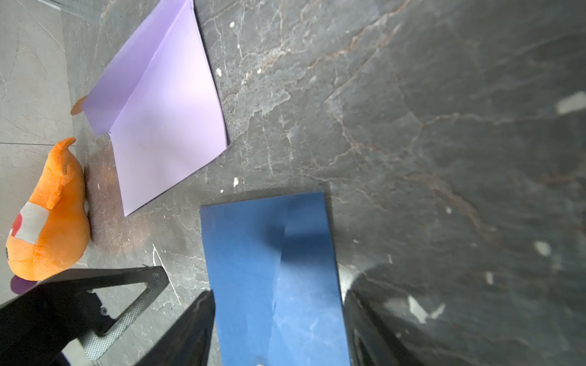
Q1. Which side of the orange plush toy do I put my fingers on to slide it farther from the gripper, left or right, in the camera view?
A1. right

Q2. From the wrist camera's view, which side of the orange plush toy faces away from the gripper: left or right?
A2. left

